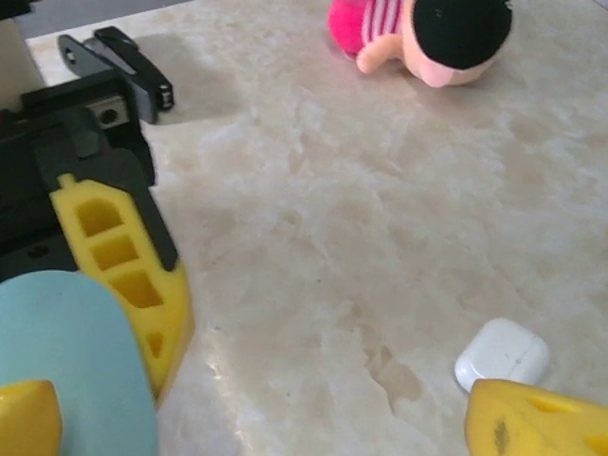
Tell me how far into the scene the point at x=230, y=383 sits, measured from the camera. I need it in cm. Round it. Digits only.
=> 35
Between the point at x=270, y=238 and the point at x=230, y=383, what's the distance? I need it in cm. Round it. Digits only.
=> 12
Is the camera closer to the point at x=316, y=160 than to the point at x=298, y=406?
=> No.
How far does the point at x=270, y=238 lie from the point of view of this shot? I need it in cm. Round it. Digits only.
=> 42
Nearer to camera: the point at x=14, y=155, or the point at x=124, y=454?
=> point at x=124, y=454
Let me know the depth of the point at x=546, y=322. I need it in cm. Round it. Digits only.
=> 38
